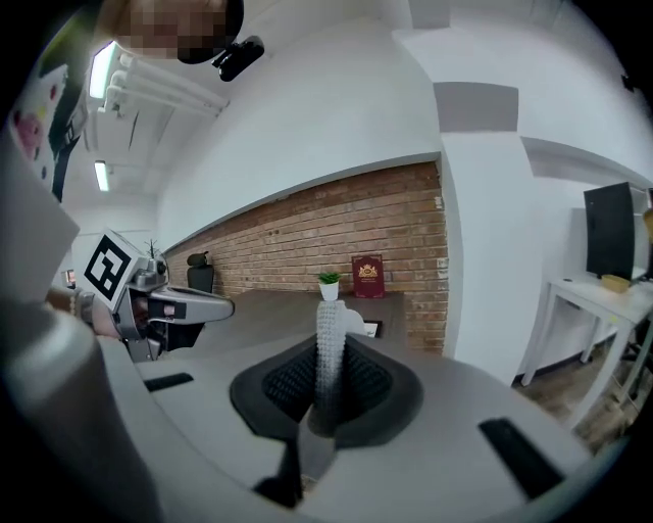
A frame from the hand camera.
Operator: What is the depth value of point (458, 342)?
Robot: Along the camera's viewing axis, point (458, 342) is 20.6 inches out.
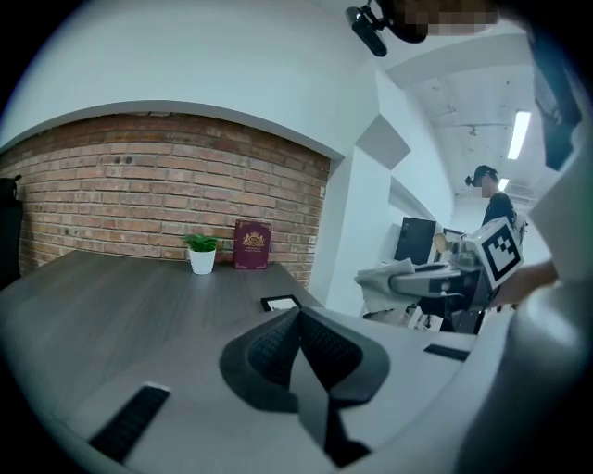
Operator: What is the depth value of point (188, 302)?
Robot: Along the camera's viewing axis, point (188, 302) is 12.4 inches out.
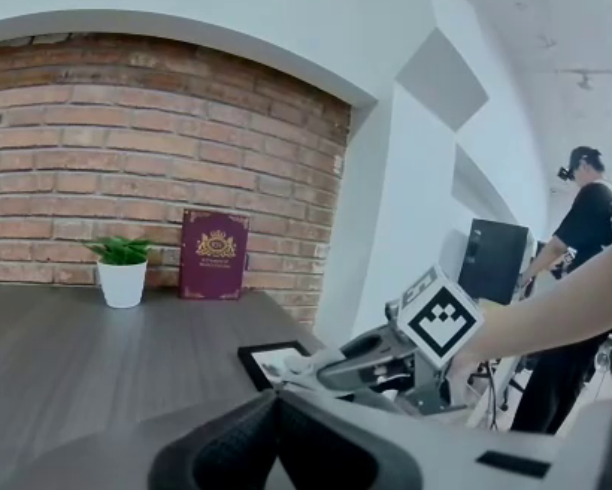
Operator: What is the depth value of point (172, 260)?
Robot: Along the camera's viewing axis, point (172, 260) is 21.4 inches out.
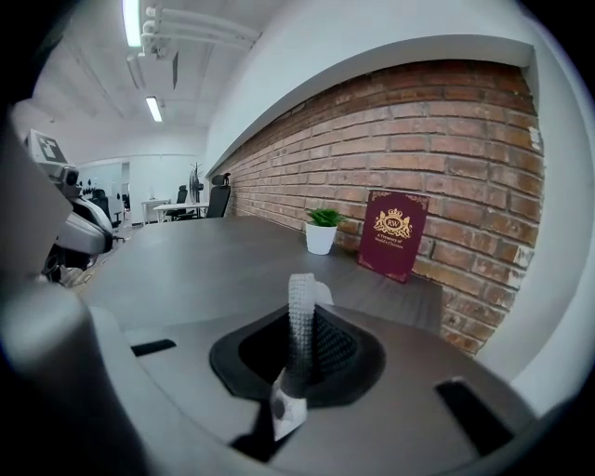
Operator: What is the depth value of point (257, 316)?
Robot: Along the camera's viewing axis, point (257, 316) is 7.9 inches out.
